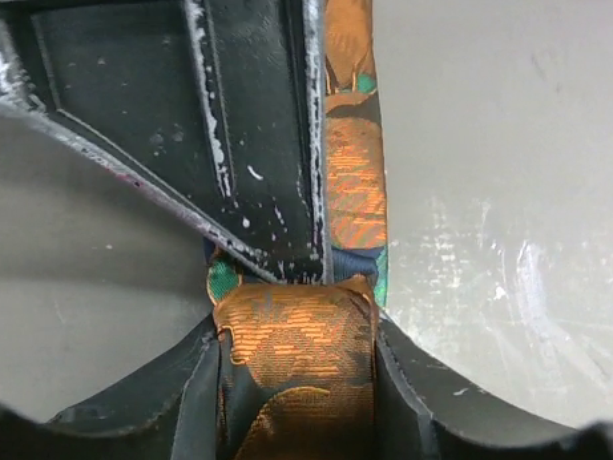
Input: Estimate how far from the lens pixel (601, 20) is. (in m)
Output: 0.20 m
Input: Estimate the camera's range to pixel (222, 136). (in m)
Output: 0.11 m
Input: i need the depth for pixel (182, 314)
(in m)
Output: 0.15 m
Input: Tell me the distance from the viewpoint to pixel (334, 137). (in m)
Output: 0.13 m
Input: Depth of pixel (563, 350) minus depth of pixel (124, 51) (m)?
Output: 0.06 m
